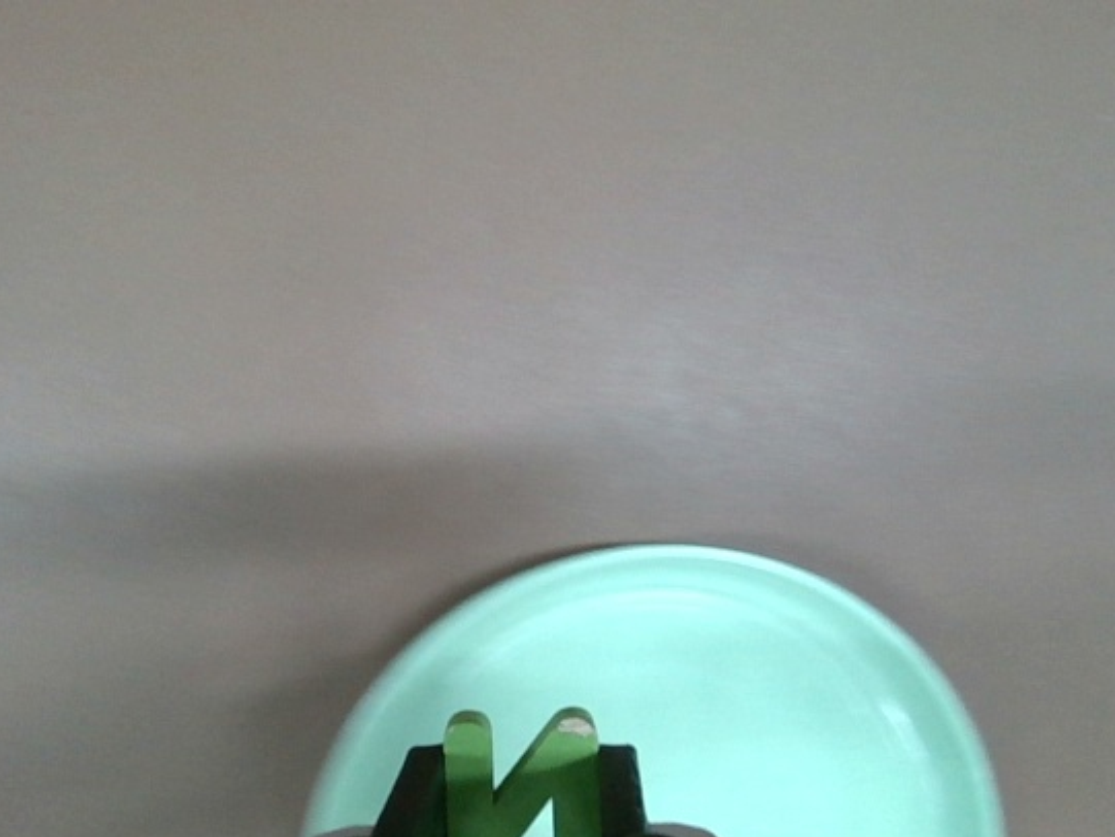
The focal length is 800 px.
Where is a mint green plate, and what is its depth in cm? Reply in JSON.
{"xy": [790, 722], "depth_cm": 24.4}
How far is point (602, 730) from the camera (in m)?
0.241
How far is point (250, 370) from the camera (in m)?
0.232
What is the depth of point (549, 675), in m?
0.237
